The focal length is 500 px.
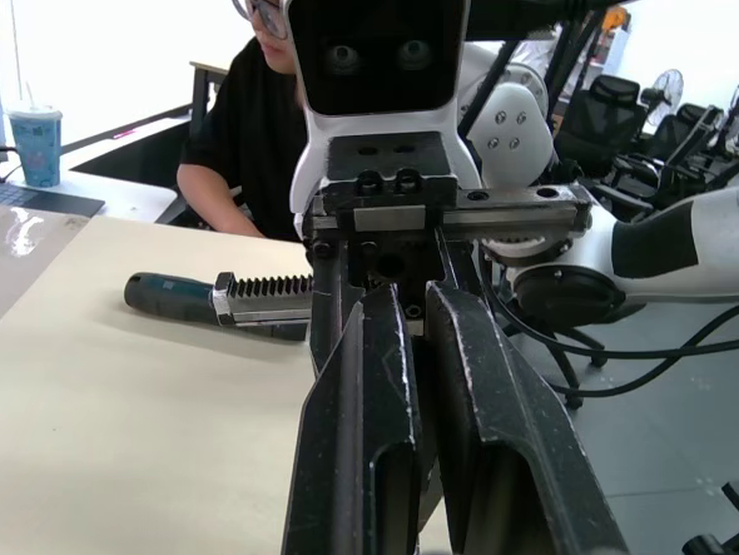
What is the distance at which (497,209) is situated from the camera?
13.1cm

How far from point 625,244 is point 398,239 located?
230 mm

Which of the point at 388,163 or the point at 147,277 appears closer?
the point at 388,163

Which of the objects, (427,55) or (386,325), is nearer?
(386,325)

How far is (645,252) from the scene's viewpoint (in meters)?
0.299

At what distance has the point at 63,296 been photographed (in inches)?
18.08

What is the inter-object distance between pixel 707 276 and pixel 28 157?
1.137 meters

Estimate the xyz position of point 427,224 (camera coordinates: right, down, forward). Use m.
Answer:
(0.016, -0.014, 0.133)

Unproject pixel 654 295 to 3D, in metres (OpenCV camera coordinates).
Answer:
(0.176, 0.011, 0.303)

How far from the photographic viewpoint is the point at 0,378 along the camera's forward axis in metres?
0.360

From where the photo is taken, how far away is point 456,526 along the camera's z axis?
2.69 inches

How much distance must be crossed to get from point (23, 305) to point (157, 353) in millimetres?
138

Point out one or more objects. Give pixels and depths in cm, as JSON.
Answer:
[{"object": "person", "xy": [247, 107], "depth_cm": 91.0}]

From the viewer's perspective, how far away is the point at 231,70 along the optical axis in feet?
3.014

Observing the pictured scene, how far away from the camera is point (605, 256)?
30.8cm

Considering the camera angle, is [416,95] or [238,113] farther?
[238,113]

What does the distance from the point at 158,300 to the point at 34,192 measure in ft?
2.313

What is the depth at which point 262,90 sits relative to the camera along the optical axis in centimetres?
90.2
